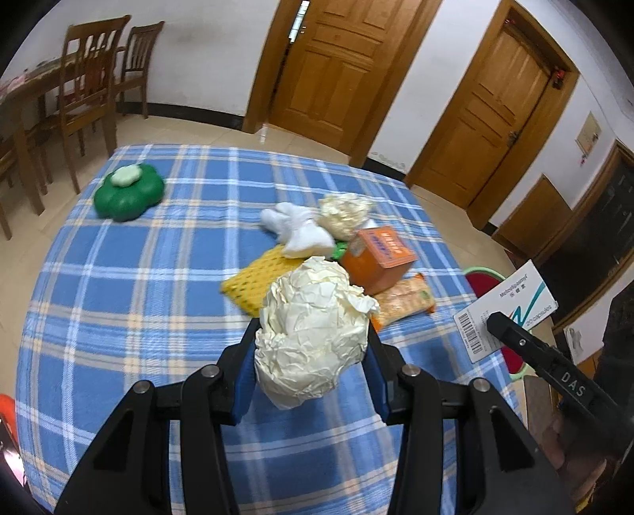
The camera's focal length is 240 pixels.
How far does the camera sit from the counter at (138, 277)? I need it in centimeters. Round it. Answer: 18 cm.
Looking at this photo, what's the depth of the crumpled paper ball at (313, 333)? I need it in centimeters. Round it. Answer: 9 cm.
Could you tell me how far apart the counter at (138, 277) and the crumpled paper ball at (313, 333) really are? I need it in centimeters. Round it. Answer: 18 cm.
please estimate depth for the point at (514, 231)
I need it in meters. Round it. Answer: 1.86 m.
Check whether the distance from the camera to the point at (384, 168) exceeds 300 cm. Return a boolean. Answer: False
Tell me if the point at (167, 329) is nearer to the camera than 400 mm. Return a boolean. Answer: True
